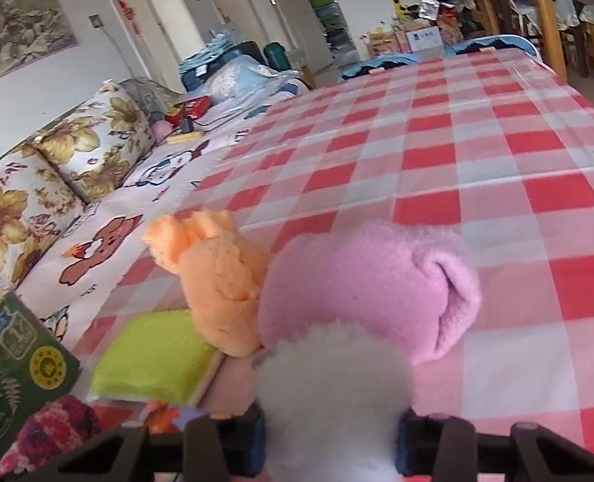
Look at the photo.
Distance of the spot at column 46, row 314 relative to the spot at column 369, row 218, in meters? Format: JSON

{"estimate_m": 0.758}

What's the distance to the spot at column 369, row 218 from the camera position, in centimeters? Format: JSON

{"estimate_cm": 32.3}

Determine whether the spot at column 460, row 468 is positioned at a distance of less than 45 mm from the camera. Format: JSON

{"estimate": false}

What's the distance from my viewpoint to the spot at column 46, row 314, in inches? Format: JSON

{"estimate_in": 29.6}

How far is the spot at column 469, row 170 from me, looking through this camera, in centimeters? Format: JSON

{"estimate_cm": 32.8}

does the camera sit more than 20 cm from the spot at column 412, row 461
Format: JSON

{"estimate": false}

